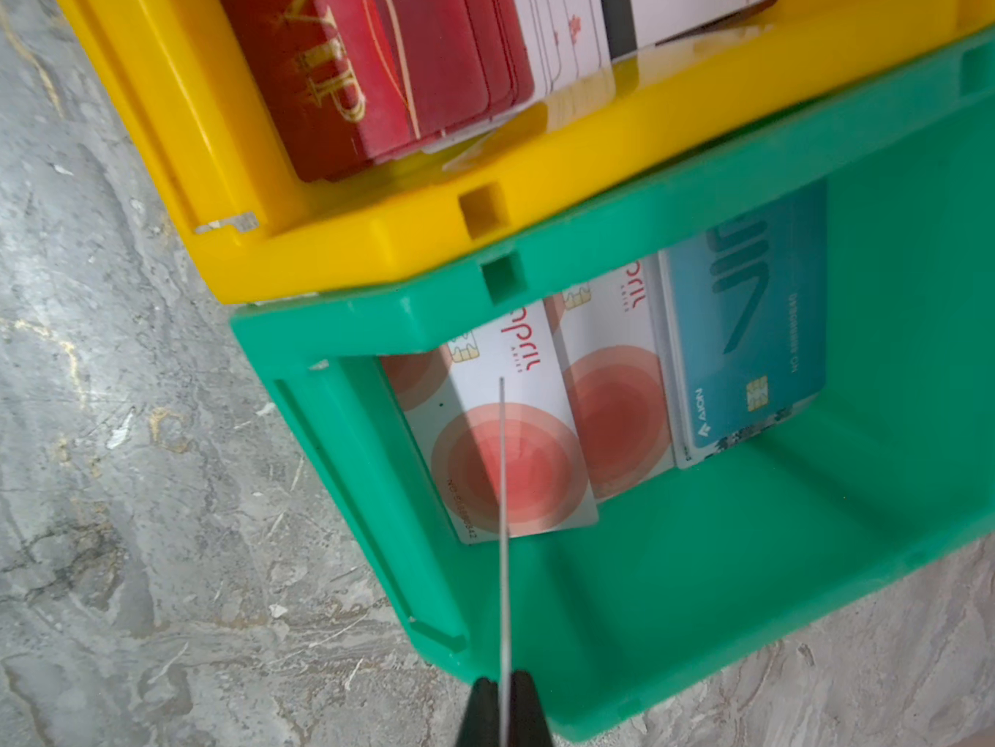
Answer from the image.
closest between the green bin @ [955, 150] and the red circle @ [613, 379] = the green bin
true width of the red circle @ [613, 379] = 3.3 centimetres
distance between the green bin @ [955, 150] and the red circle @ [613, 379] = 9.6 centimetres
